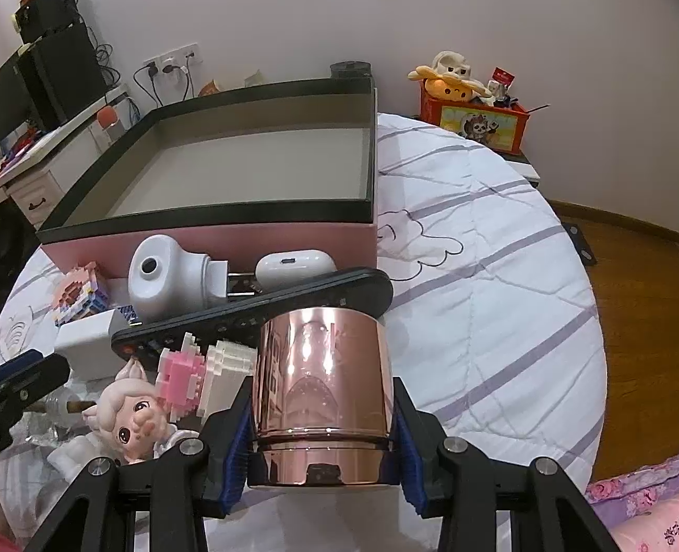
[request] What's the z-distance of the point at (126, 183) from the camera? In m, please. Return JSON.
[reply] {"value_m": 0.300}
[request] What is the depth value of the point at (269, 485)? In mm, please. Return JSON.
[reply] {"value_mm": 72}
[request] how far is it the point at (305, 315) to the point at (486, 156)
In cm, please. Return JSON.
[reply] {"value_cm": 27.8}
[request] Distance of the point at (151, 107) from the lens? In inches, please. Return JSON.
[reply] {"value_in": 40.8}
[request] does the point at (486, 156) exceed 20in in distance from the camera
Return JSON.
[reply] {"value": false}
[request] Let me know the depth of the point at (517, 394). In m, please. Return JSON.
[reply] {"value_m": 0.140}
